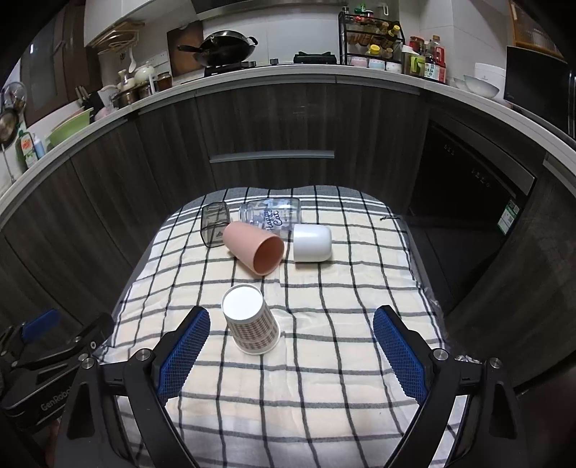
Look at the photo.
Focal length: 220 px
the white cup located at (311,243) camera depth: 370 mm.
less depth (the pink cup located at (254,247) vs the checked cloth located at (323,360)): The checked cloth.
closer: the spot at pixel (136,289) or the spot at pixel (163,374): The spot at pixel (163,374).
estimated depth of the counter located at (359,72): 624 mm.
